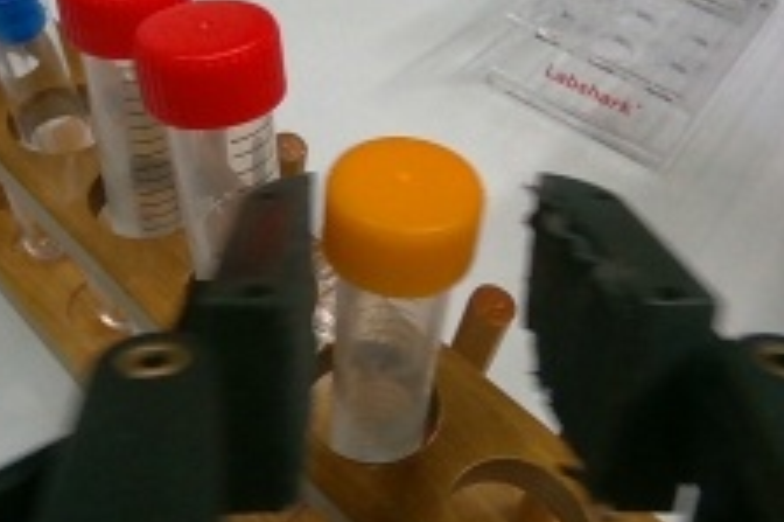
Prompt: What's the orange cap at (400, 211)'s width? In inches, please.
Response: Approx. 0.6 inches.

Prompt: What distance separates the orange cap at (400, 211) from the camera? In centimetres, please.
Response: Approx. 8.0 centimetres.

